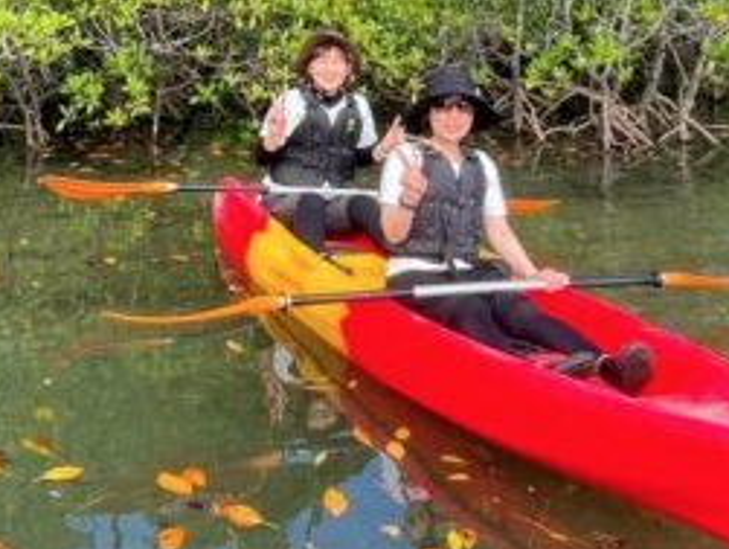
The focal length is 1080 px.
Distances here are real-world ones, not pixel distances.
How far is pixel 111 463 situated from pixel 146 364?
52.5 inches

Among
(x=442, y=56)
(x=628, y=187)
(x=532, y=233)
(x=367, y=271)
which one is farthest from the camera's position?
(x=442, y=56)

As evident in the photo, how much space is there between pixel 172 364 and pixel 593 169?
820 centimetres

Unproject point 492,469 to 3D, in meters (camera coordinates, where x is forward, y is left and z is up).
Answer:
(4.79, -0.56, -0.83)

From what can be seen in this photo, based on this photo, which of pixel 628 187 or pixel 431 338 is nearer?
pixel 431 338

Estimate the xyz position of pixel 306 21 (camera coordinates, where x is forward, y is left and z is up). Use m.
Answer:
(13.87, 0.75, 3.26)

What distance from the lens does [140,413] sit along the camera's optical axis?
556 cm

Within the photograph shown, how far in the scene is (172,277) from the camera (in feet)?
27.1

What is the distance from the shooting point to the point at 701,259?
8.56 m

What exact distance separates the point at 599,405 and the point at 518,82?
1163 cm

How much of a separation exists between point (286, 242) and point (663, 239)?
12.9ft

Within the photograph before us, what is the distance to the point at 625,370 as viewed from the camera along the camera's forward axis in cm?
456

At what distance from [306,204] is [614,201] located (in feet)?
15.5

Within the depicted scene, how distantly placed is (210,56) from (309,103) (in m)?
7.29

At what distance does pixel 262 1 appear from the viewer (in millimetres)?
13091

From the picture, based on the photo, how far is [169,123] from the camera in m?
17.1

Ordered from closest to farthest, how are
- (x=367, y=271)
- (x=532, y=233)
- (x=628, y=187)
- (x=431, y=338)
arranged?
(x=431, y=338) < (x=367, y=271) < (x=532, y=233) < (x=628, y=187)

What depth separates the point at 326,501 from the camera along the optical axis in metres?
4.60

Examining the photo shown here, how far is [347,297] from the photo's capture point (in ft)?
17.1

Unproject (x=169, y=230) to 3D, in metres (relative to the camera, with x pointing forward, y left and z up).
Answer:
(9.75, 1.66, 0.41)

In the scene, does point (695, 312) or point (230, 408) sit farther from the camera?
point (695, 312)

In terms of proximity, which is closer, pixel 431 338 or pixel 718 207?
pixel 431 338

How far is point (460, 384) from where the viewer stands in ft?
15.8
